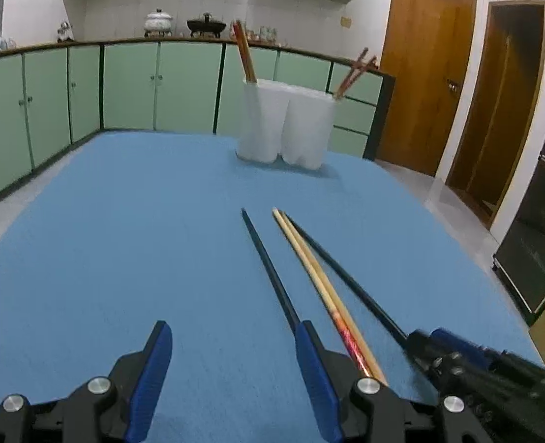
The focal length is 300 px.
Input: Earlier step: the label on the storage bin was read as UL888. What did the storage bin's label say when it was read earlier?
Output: It said UL888.
Input: i need the depth for the desk at x=85, y=238
Output: 23.8 cm
Input: Where along the depth axis is the spot at pixel x=86, y=299, counting from the camera?
Output: 18.2 cm
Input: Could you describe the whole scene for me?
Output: A robot gripper with black and blue fingers reaches over a blue tabletop where several thin sticks are lying. Two white containers holding more sticks stand at the far side of the table. Behind them is a kitchen with pale green cabinets, pots on the counter and a brown door.
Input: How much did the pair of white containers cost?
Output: I can't tell their price from a photo.
Input: The chopsticks at x=311, y=268 are further than the spot at pixel x=91, y=294 by how much?
Output: 7.3 cm
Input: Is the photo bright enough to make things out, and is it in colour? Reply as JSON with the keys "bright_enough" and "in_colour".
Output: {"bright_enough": true, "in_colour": true}
